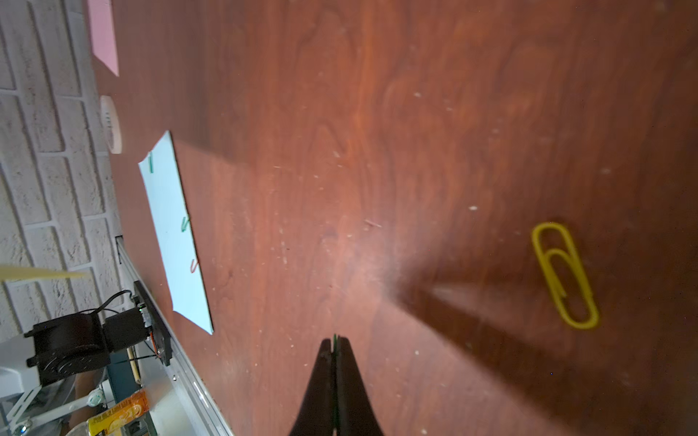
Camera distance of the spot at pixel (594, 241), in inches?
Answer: About 2.5 inches from the camera.
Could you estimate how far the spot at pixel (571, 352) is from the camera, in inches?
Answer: Close to 2.7 inches.
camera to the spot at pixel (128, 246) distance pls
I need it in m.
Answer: Roughly 0.538 meters.
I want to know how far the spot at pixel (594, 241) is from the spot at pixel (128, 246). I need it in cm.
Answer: roughly 70.9 centimeters
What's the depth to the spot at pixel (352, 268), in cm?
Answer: 11.9 centimeters or so.
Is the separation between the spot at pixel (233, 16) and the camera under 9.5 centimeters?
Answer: No.
